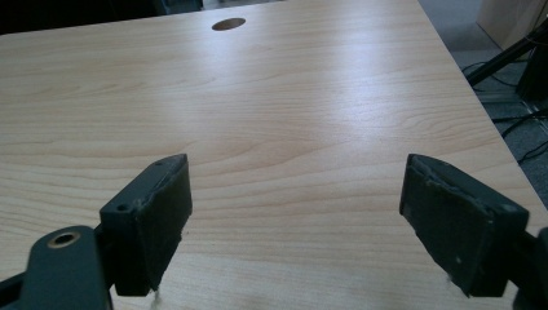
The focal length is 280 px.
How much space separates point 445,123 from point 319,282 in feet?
0.438

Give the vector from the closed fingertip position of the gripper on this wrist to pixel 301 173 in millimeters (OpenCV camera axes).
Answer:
(8, 5, 56)

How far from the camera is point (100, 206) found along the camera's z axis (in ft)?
0.574

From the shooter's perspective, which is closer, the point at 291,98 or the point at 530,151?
the point at 291,98

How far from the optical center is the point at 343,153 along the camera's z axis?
176 mm

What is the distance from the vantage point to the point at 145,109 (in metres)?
0.257

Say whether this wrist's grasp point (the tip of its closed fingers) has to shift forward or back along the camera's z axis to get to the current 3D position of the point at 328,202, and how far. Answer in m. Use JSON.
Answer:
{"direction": "forward", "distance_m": 0.038}

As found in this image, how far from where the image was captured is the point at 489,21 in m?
1.521

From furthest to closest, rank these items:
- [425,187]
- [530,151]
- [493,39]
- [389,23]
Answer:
[493,39]
[530,151]
[389,23]
[425,187]

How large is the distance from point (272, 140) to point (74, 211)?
0.439ft

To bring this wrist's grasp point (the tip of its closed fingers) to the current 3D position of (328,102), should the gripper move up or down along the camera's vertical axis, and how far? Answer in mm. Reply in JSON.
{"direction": "up", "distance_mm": 47}

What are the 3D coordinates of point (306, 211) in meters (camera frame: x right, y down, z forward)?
(0.018, 0.030, 0.148)

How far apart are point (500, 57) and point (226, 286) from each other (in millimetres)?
1359

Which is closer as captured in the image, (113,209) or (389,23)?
(113,209)

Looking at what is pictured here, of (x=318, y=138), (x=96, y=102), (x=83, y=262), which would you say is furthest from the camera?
(x=96, y=102)

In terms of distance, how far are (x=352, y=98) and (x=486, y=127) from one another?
0.289 ft

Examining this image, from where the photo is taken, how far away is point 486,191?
0.221 feet

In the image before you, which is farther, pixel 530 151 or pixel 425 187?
pixel 530 151

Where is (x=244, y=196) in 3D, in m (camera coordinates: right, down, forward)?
(-0.016, 0.024, 0.162)

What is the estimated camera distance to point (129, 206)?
0.211 ft

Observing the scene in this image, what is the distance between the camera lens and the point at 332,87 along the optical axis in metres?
0.234

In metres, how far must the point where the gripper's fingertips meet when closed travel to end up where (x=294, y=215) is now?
0.044

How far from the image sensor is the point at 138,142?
220 millimetres

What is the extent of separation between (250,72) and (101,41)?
1.018ft

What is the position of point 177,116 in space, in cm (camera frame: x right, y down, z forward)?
(-8.1, -3.2, 23.8)

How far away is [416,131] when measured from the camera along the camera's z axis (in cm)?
18.0

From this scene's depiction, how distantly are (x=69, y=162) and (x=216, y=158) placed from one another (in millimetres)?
121
